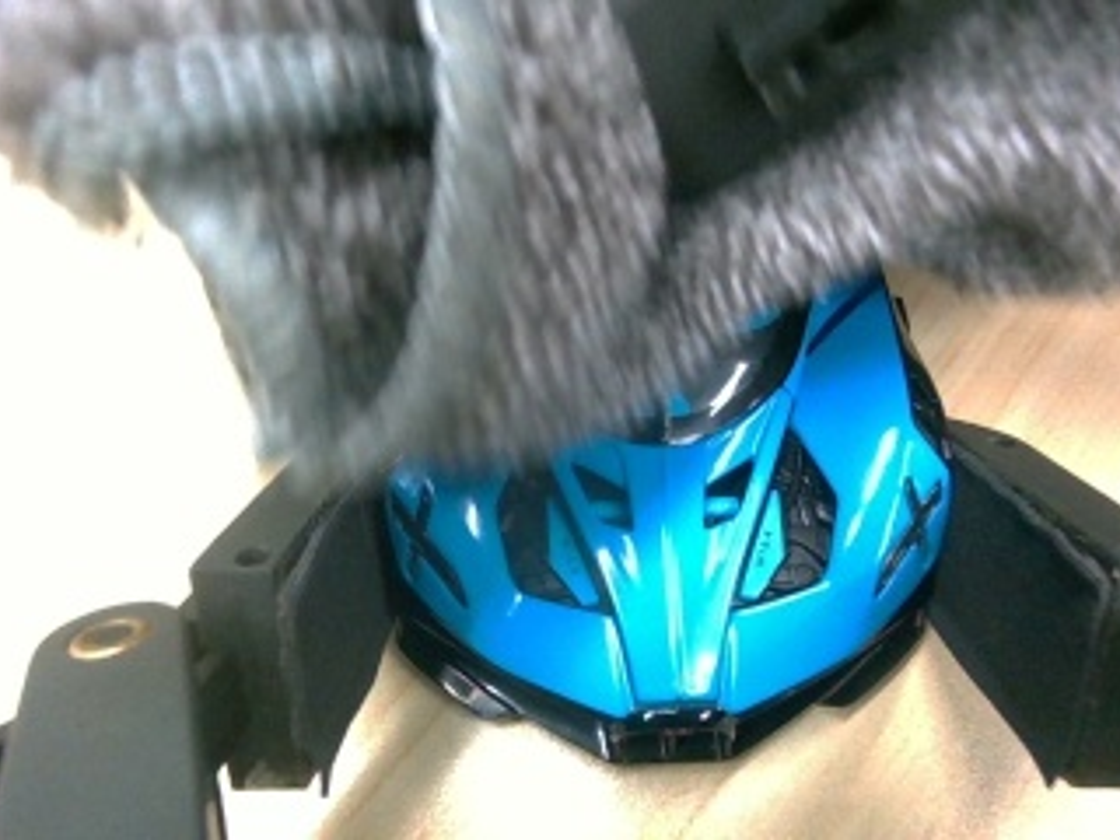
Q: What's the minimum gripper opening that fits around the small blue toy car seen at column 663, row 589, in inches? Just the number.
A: 1.3
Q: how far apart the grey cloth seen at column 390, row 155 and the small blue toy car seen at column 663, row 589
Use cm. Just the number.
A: 4.7
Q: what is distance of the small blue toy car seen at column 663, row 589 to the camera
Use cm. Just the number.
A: 7.6
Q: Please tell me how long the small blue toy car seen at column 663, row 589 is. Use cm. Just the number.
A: 6.2
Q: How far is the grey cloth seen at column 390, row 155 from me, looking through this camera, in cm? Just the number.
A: 5.3
